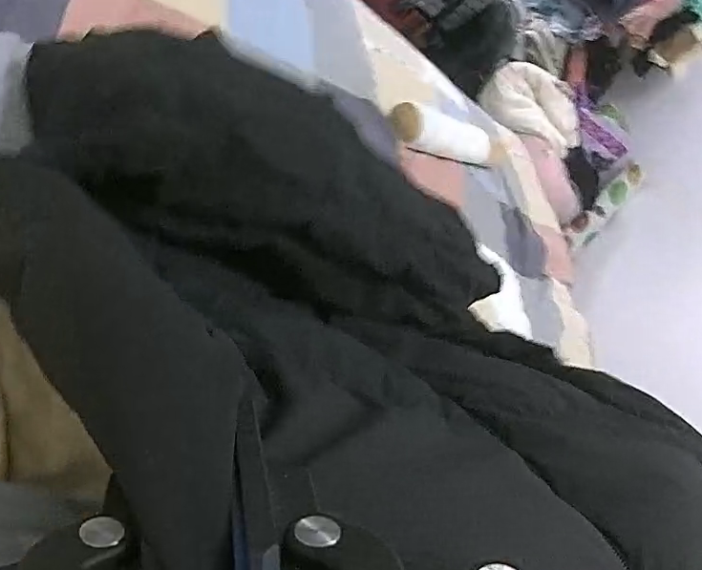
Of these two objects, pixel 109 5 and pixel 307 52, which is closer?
pixel 109 5

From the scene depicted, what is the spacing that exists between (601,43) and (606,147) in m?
0.490

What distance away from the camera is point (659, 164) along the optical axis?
2.203 m

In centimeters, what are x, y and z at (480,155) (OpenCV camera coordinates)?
(27.4, -26.0, 117.3)

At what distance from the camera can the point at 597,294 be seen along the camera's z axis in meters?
2.282

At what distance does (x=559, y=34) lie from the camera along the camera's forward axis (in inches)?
87.61

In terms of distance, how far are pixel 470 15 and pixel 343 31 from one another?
4.567ft

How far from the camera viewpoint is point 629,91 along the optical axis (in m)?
2.351

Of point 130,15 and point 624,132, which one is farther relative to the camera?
point 624,132

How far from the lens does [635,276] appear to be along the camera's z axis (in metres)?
2.184

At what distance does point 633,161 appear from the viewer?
2.248 metres

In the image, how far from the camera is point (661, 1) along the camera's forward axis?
185.0 centimetres

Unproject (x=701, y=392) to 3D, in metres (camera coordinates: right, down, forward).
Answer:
(1.315, 0.394, 1.864)

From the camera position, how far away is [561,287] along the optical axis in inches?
51.17

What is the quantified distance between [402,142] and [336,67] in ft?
0.550

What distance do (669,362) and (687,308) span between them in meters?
0.209

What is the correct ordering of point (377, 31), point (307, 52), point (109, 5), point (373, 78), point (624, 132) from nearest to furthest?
1. point (109, 5)
2. point (307, 52)
3. point (373, 78)
4. point (377, 31)
5. point (624, 132)

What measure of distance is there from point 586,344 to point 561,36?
1.521 metres

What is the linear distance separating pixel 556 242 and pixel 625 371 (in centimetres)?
101.9

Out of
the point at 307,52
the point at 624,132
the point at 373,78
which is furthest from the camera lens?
the point at 624,132

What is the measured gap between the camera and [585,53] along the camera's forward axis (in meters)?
2.285

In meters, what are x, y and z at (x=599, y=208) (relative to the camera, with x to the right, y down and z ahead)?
(1.050, -0.298, 2.288)

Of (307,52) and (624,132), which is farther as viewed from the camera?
(624,132)
